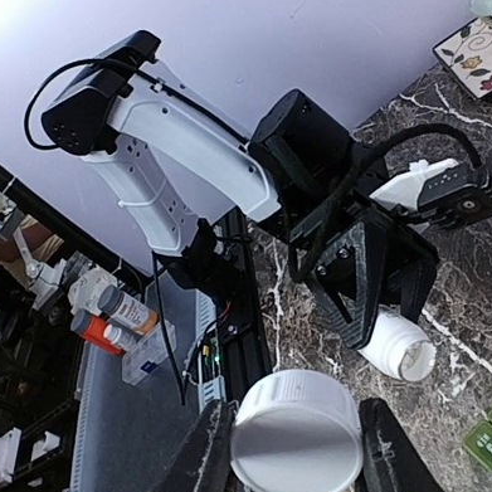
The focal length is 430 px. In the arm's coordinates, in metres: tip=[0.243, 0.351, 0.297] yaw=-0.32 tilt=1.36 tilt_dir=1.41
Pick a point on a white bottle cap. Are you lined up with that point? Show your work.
White bottle cap: at (296, 437)
Going straight down, the gripper lands at: (295, 418)
Gap right in the picture: about 0.009 m
Gap up in the picture: about -0.010 m
Picture right, in the arm's axes = (cos(yaw), sin(yaw)) = (cos(-0.32), sin(-0.32)) = (0.949, -0.315)
Picture up, in the arm's axes = (-sin(yaw), cos(yaw)) = (0.315, 0.949)
Move = gap right * picture right + gap up * picture up = 0.009 * (0.949, -0.315) + (-0.010) * (0.315, 0.949) = (0.005, -0.012) m
Target = tip + move = (0.243, 0.351) + (0.005, -0.012) = (0.248, 0.339) m
Length of the move = sqrt(0.005^2 + (-0.012)^2) = 0.013 m
Lined up (within 0.02 m)? 0.013 < 0.02, so yes
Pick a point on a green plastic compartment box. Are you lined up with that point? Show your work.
Green plastic compartment box: at (486, 443)
Going straight down, the gripper lands at: (295, 418)
Gap right in the picture: about -0.014 m (as if seen from straight overhead; perspective puts the point's pixel right of the landing spot)
Gap up in the picture: about 0.049 m (as if seen from straight overhead; perspective puts the point's pixel below the landing spot)
Picture right, in the arm's axes = (cos(yaw), sin(yaw)) = (cos(-0.32), sin(-0.32)) = (0.949, -0.315)
Picture up, in the arm's axes = (-sin(yaw), cos(yaw)) = (0.315, 0.949)
Move = gap right * picture right + gap up * picture up = -0.014 * (0.949, -0.315) + 0.049 * (0.315, 0.949) = (0.002, 0.051) m
Target = tip + move = (0.243, 0.351) + (0.002, 0.051) = (0.245, 0.402) m
Length of the move = sqrt(0.002^2 + 0.051^2) = 0.051 m
Lined up (within 0.02 m)? 0.051 >= 0.02, so no
